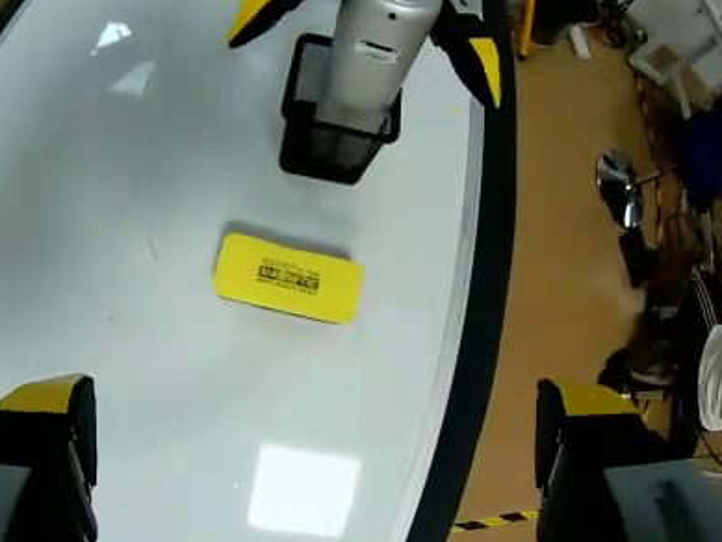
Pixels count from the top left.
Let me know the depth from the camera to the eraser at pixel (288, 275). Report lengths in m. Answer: About 0.287 m
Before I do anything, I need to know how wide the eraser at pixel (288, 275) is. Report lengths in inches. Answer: About 1.9 in
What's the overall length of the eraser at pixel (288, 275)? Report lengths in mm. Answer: About 111 mm
